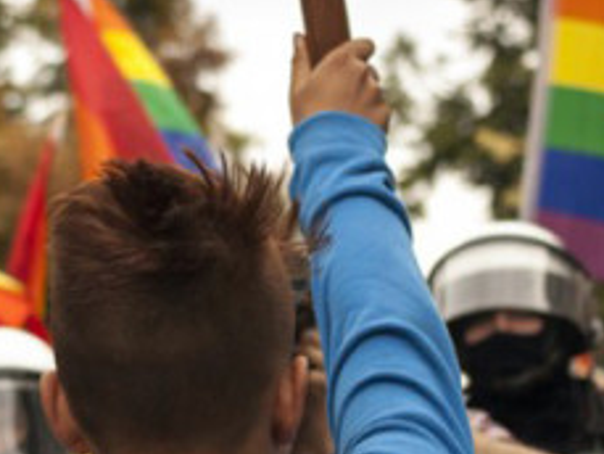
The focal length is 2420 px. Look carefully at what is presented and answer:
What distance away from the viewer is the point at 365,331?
8.17 feet

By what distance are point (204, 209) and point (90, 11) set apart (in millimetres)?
8254

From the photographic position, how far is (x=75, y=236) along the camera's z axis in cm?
241

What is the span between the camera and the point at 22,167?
37.3m

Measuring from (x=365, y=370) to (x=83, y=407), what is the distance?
290 mm

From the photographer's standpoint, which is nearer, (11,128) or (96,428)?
(96,428)

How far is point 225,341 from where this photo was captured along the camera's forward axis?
240 centimetres

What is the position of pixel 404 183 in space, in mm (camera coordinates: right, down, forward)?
(1440, -610, 33877)

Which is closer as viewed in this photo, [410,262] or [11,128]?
[410,262]

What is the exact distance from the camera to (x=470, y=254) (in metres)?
5.66

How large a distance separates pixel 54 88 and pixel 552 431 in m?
45.9

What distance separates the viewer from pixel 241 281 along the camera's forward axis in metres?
2.42

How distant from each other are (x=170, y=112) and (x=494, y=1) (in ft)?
84.4

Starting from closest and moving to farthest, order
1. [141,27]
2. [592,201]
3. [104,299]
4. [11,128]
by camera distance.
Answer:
[104,299] < [592,201] < [11,128] < [141,27]

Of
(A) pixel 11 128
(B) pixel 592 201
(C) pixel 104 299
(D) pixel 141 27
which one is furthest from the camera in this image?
(D) pixel 141 27

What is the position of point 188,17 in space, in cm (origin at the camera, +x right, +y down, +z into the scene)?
(-249, -460, 5283)

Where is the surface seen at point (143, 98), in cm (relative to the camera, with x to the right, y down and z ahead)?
(-67, -54, 1024)

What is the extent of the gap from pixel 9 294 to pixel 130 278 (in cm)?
789

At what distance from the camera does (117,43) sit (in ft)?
34.6

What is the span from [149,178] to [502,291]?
315cm

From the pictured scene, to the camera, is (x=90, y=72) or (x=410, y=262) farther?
(x=90, y=72)

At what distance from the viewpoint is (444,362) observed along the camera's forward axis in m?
2.54

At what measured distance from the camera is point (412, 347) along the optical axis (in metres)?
2.51
